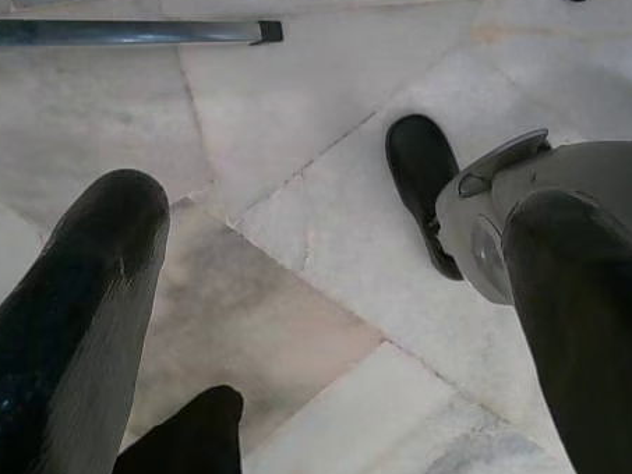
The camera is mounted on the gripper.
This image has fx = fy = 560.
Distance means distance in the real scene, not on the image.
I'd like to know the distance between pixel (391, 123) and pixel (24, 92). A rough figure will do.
The direct distance between pixel (391, 123) and pixel (24, 92) works out to 380 mm.

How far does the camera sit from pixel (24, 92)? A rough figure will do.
The depth of pixel (24, 92) is 558 mm.

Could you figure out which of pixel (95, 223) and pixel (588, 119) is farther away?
Depth comparison of pixel (95, 223) and pixel (588, 119): the farther is pixel (588, 119).

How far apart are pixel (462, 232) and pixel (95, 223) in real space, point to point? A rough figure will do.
A straight line from pixel (462, 232) to pixel (95, 223) would be 280 mm long.

